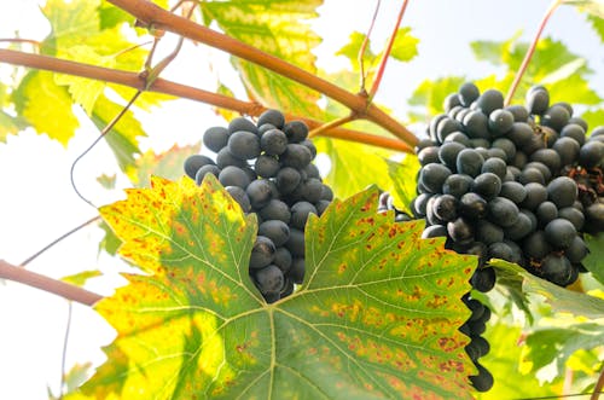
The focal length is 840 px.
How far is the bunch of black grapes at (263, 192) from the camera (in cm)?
43.4
